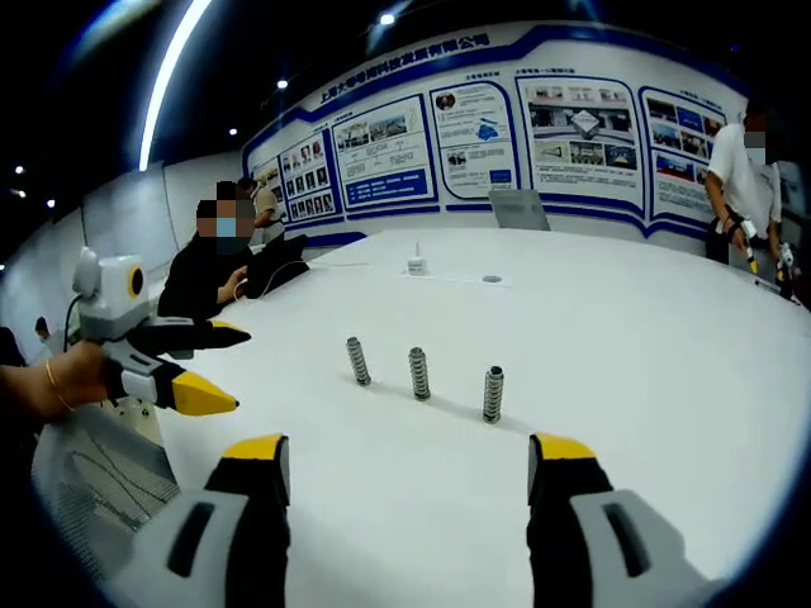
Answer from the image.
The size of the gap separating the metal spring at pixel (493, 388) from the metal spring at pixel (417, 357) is 60 millimeters.
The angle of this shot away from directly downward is 66°.
